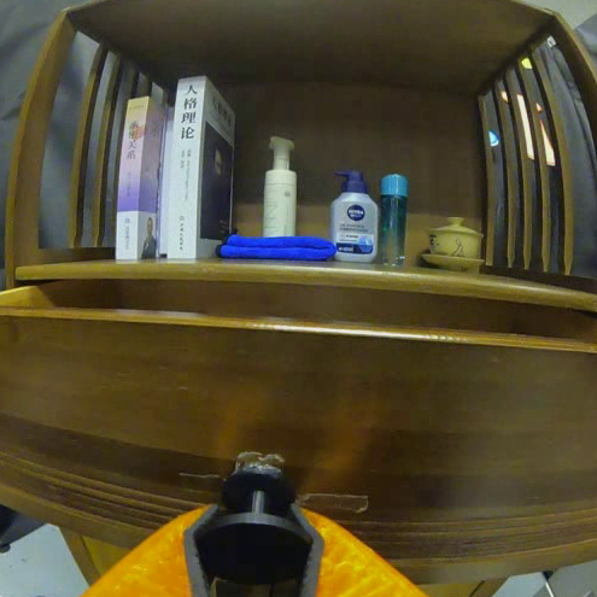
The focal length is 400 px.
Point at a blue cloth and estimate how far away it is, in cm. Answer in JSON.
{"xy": [241, 247], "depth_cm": 43.6}
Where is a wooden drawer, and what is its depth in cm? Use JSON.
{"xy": [489, 428], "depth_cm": 13.4}
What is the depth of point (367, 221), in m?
0.46
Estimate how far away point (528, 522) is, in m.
0.15
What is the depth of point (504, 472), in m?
0.14
